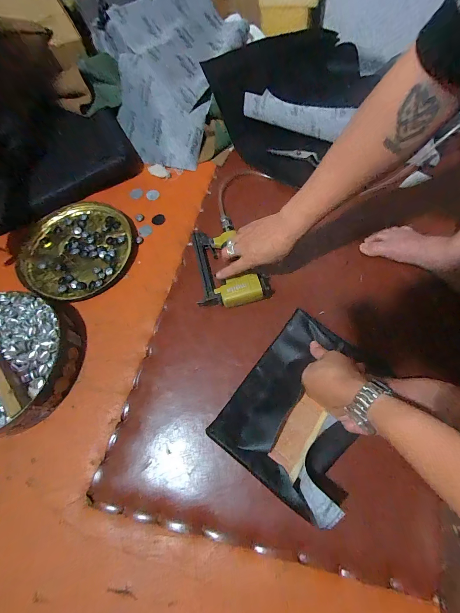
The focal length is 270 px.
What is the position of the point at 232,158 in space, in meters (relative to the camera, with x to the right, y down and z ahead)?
(0.008, -0.393, 0.722)

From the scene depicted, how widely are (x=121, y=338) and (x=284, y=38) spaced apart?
0.839 meters

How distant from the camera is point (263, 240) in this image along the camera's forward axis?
0.462m

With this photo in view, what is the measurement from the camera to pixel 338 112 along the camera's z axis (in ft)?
2.311

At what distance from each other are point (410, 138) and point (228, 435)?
1.474 feet

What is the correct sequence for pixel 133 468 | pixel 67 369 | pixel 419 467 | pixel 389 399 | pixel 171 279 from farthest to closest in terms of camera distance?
pixel 171 279 → pixel 67 369 → pixel 133 468 → pixel 389 399 → pixel 419 467

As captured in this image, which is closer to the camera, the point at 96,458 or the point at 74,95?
the point at 96,458

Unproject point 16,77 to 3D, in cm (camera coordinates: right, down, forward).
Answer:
(-49.9, -53.6, 63.7)

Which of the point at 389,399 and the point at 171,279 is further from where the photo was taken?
the point at 171,279

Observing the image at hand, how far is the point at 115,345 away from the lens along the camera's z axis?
1.741 feet

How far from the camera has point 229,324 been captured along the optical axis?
21.59 inches

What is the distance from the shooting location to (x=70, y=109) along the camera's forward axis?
2.319ft

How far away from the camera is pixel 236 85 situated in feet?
2.319

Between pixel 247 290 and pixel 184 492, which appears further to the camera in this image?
pixel 247 290

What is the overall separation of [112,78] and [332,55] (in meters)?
0.591

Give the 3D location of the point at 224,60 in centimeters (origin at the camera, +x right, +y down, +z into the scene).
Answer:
(-1.4, -59.3, 65.6)

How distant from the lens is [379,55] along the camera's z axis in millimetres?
735

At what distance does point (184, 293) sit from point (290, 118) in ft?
1.695

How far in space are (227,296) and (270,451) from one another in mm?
277

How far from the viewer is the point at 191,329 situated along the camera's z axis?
1.815 ft

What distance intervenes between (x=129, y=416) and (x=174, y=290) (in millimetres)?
261

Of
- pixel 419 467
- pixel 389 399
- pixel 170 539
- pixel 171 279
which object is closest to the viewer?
pixel 419 467

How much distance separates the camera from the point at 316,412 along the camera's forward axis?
0.455 metres
